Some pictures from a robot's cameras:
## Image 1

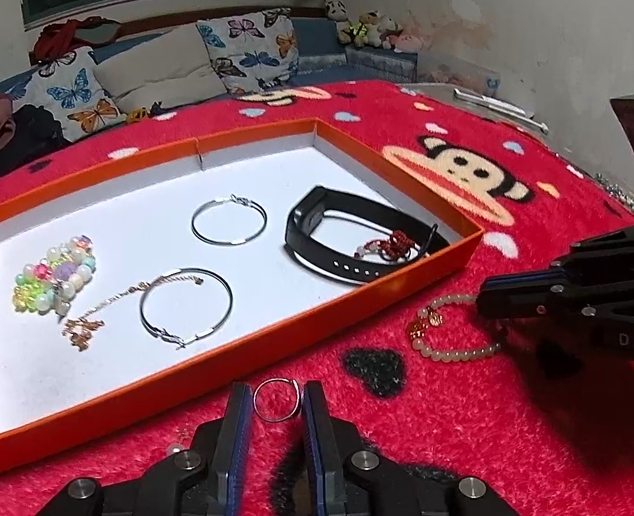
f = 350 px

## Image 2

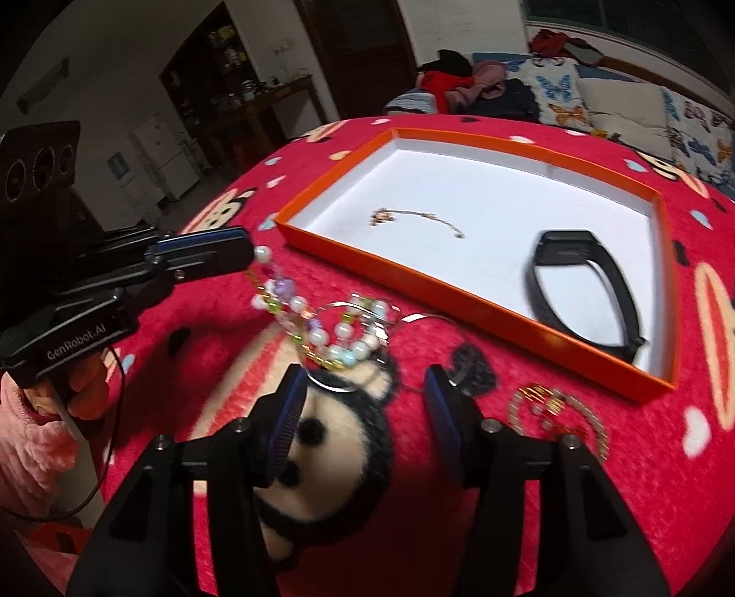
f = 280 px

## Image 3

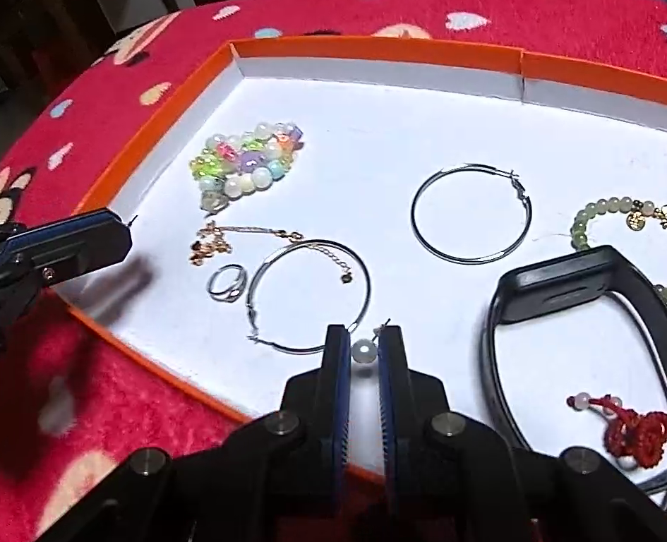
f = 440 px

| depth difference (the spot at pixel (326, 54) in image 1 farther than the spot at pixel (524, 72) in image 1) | 0.5m. |
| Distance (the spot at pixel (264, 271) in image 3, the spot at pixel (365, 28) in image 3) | 0.2m. |
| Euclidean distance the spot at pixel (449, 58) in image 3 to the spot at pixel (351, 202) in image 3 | 0.1m. |
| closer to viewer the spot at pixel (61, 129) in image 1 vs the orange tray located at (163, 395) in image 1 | The orange tray located at (163, 395) in image 1. |
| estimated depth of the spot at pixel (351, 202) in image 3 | 0.2m. |
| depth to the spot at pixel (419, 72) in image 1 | 1.7m. |
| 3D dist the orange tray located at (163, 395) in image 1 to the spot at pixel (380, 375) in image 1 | 0.1m. |
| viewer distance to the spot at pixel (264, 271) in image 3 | 0.2m. |
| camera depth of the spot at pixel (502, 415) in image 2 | 0.1m. |
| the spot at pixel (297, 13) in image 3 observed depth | 0.3m. |
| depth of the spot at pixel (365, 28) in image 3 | 0.3m. |
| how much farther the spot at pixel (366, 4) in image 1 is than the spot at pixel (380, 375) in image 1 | 1.8m. |
